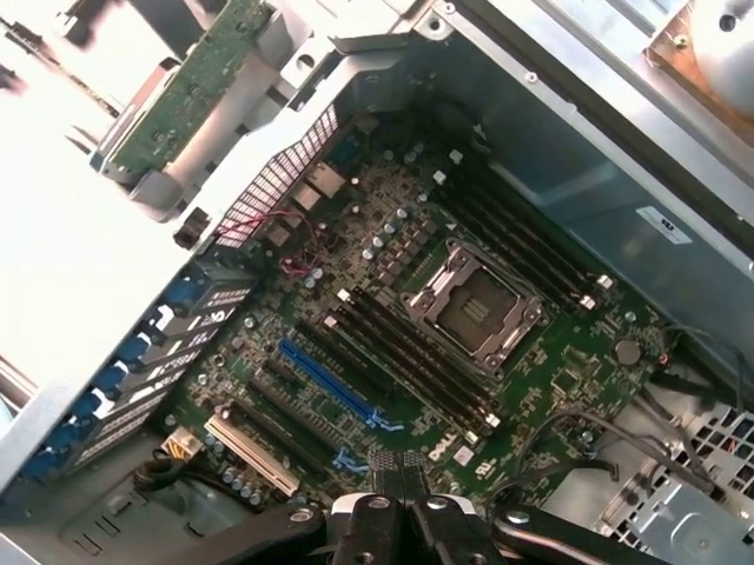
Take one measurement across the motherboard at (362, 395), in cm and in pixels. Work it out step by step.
Physical size ~ 32.1 cm
Edge pixels: (259, 506), (537, 210)
Apparent size = sqrt((537 - 259)**2 + (506 - 210)**2) = 406 px
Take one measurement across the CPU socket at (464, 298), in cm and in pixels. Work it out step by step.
Physical size ~ 8.4 cm
Edge pixels: (434, 274), (519, 341)
Apparent size = sqrt((519 - 434)**2 + (341 - 274)**2) = 108 px
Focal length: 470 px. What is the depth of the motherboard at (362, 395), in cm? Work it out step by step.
Depth = focal length * physical size / apparent size = 470 * 32.1 / 406 = 37.2 cm
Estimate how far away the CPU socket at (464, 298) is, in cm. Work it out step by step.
Depth = focal length * physical size / apparent size = 470 * 8.4 / 108 = 36.6 cm
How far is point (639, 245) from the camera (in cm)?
29.6
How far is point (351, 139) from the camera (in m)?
0.358
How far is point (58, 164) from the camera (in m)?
0.380
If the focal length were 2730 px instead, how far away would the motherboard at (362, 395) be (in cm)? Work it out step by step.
Depth = focal length * physical size / apparent size = 2730 * 32.1 / 406 = 215.8 cm
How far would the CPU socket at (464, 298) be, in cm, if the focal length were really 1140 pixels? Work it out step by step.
Depth = focal length * physical size / apparent size = 1140 * 8.4 / 108 = 88.7 cm
